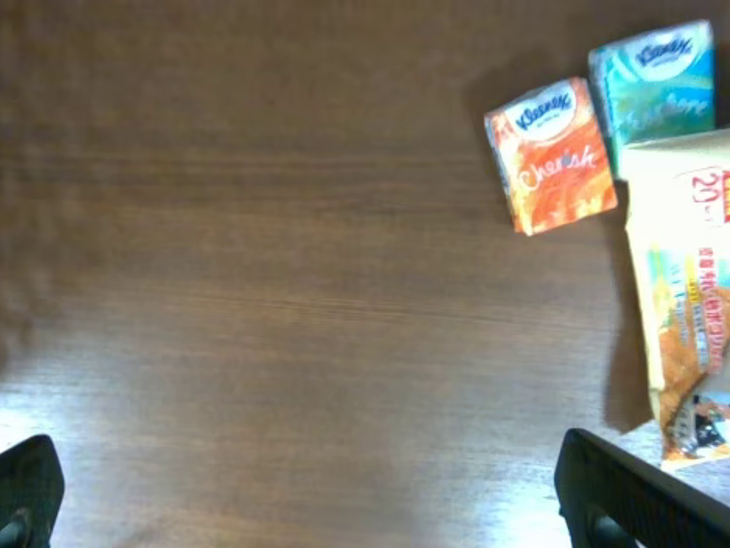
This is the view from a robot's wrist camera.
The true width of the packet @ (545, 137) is 2.2 inches.
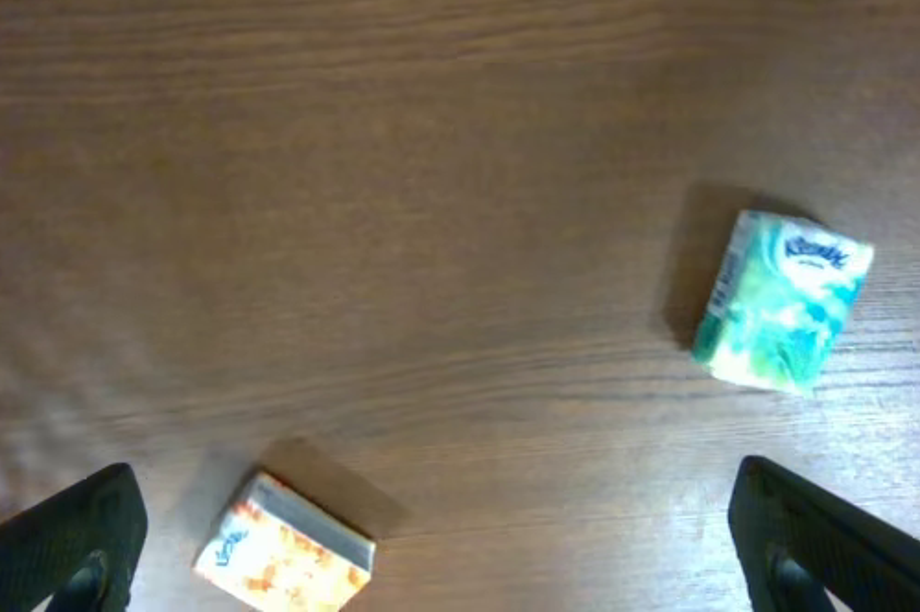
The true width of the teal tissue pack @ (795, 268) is 2.2 inches.
